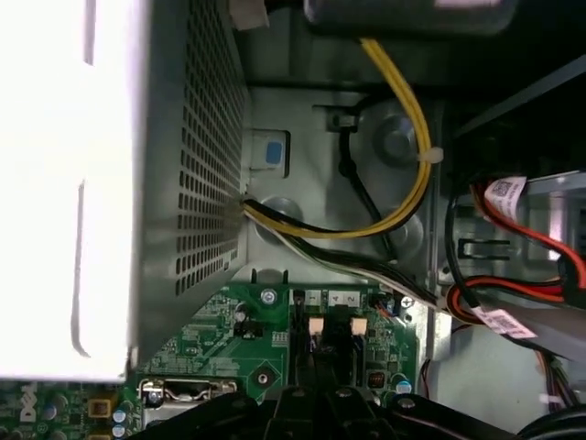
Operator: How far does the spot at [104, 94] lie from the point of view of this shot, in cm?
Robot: Roughly 4.8 cm
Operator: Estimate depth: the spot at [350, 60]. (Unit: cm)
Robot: Roughly 16.4 cm
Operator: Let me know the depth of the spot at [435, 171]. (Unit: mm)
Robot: Roughly 202 mm
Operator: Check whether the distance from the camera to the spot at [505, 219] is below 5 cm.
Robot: No
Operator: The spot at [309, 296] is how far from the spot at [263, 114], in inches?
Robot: Roughly 4.1 in
